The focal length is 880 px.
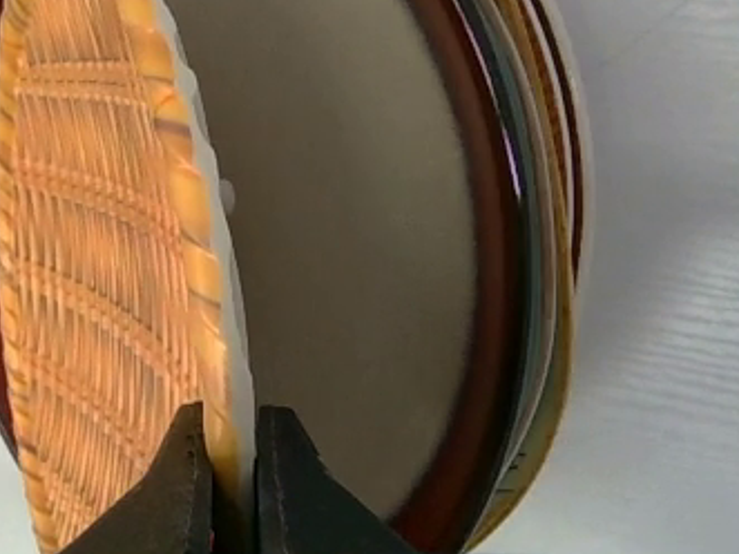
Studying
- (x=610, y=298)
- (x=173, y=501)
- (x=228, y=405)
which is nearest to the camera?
(x=173, y=501)

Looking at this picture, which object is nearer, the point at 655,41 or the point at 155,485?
the point at 155,485

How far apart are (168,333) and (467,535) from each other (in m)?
0.072

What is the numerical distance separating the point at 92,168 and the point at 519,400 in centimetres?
10.6

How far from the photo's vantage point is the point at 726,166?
0.208 metres

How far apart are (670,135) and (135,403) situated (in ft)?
0.449

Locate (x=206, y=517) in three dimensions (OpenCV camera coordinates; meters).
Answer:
(-0.018, 0.027, 0.095)

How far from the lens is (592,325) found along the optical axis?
0.766 ft

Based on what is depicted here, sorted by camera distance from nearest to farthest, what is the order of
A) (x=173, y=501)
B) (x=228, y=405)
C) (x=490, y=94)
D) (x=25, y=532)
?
(x=173, y=501), (x=228, y=405), (x=490, y=94), (x=25, y=532)

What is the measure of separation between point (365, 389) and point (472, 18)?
7.8cm

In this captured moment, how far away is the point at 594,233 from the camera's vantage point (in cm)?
22.7

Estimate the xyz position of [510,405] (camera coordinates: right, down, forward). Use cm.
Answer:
(2.5, 2.3, 16.2)

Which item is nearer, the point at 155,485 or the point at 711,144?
the point at 155,485

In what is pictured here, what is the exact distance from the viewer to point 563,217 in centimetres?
16.4

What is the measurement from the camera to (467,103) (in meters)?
0.151

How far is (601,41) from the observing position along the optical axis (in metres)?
0.214

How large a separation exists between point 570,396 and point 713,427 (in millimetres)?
34

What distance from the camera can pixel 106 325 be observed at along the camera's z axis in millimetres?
202

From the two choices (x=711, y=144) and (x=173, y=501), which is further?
(x=711, y=144)

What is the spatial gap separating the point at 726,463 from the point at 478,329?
0.099 metres

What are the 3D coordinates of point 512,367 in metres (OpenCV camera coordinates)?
(0.025, 0.016, 0.159)

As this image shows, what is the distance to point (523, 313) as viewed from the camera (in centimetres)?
15.6

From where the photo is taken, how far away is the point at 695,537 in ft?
0.769
